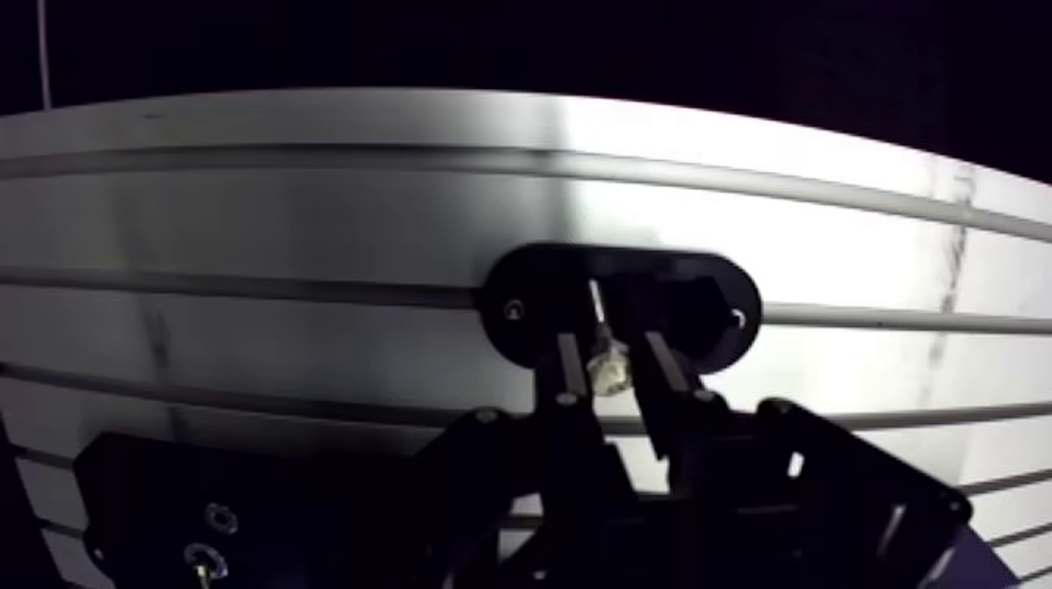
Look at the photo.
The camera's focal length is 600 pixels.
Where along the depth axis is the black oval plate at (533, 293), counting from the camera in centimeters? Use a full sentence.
Seen from the camera, the black oval plate at (533, 293) lies at a depth of 20.8 cm.
